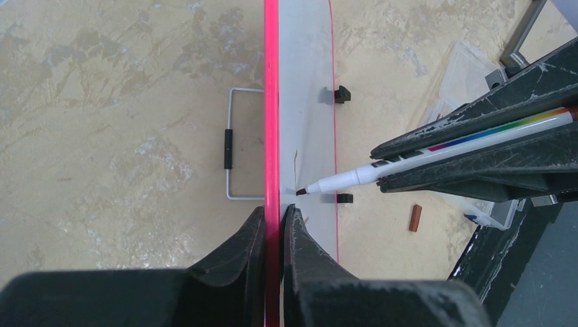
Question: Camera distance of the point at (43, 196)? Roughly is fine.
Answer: Roughly 33 cm.

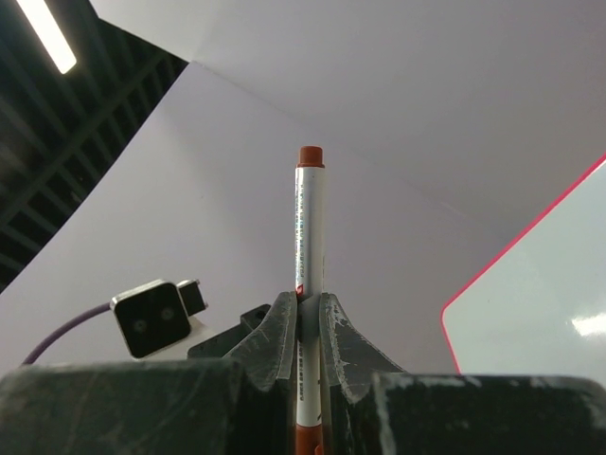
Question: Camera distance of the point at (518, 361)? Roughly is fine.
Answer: Roughly 48 cm.

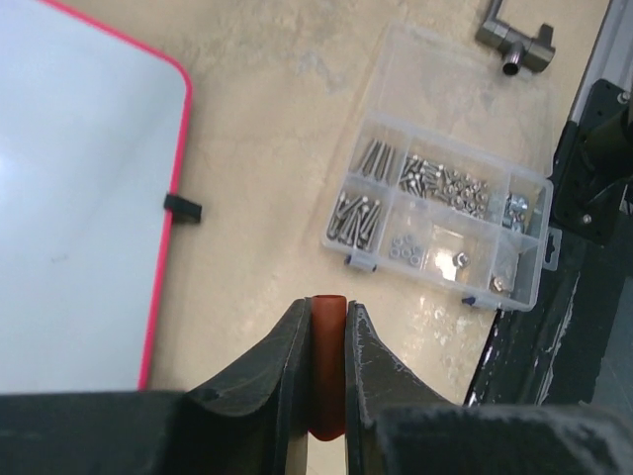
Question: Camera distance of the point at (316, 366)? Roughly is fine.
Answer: Roughly 12 cm.

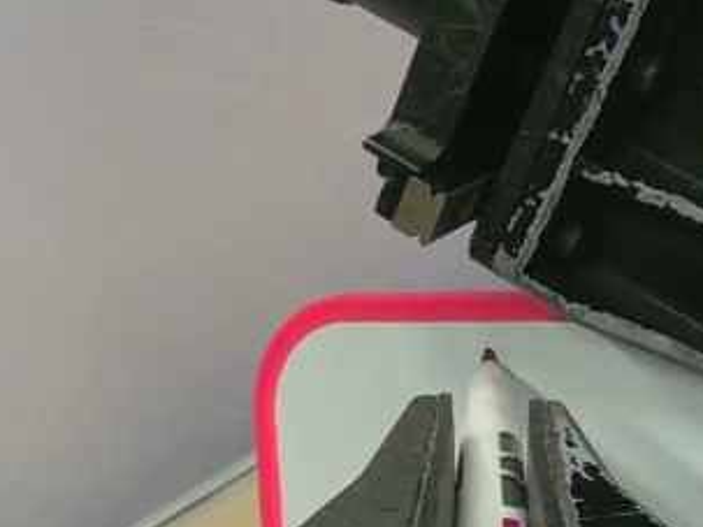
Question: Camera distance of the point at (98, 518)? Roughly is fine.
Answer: Roughly 64 cm.

